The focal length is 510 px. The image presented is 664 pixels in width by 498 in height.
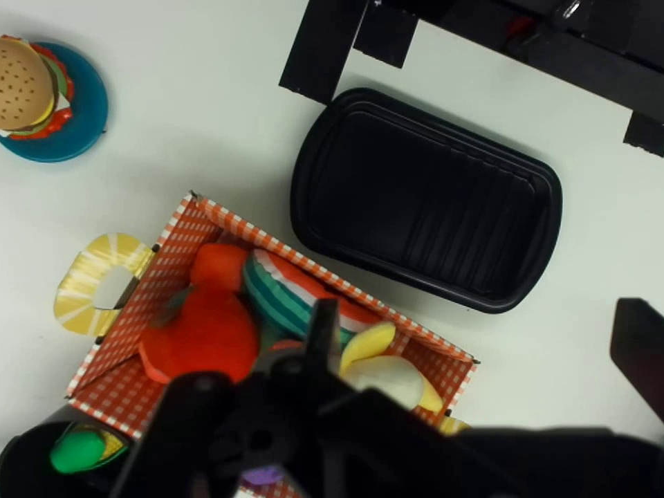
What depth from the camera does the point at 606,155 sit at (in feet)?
1.643

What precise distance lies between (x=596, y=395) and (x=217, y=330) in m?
0.407

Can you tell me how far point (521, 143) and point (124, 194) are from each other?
1.243ft

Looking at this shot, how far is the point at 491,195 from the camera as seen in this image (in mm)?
492

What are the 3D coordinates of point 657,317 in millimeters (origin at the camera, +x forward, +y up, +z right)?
(130, -18, 88)

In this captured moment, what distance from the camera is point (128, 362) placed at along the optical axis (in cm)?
44.5

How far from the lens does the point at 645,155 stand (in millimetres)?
503

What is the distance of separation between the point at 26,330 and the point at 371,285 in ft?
1.028

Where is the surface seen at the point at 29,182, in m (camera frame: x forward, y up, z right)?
(0.468, 0.058, -0.262)

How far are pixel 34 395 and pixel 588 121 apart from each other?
0.592m

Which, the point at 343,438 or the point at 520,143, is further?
the point at 520,143

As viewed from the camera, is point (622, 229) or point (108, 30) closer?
point (108, 30)

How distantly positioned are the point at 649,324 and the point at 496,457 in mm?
75

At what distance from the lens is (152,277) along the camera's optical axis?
397 mm

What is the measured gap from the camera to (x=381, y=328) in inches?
14.94

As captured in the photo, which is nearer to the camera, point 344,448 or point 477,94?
point 344,448

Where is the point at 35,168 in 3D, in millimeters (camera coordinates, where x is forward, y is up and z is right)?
(467, 70, -257)

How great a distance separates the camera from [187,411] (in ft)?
0.334

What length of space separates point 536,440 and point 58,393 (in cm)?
49.8

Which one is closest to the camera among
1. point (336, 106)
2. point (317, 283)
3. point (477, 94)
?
point (317, 283)

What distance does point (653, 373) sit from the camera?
0.418 feet

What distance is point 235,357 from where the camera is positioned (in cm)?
37.8

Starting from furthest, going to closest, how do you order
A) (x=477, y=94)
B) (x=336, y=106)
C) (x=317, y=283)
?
(x=477, y=94)
(x=336, y=106)
(x=317, y=283)
